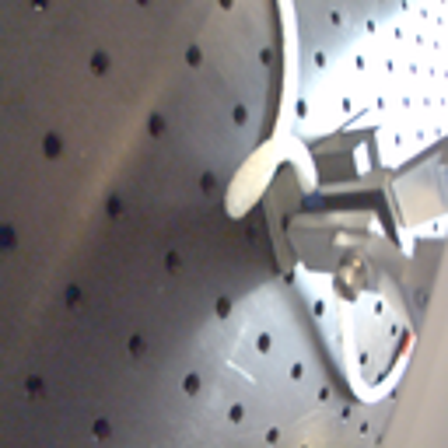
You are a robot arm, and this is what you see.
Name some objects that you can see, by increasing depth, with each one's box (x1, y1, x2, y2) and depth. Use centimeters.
white cable: [224, 0, 318, 220]; 11.5 cm
white plastic hook: [224, 136, 318, 220]; 11.5 cm
white cable: [336, 298, 416, 402]; 17.1 cm

